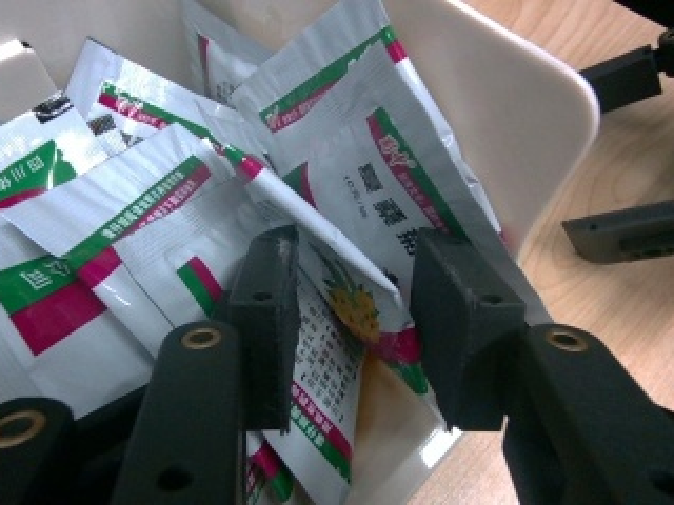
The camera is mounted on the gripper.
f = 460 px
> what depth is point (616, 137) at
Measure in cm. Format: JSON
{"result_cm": 23.4}
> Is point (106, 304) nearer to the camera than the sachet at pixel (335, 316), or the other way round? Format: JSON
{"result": "point (106, 304)"}
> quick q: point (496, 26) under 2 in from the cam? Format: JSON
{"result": false}
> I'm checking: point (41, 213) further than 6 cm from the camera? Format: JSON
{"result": true}
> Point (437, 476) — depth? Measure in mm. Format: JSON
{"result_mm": 150}
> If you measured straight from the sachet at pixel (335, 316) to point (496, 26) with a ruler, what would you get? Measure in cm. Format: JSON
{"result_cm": 6.6}
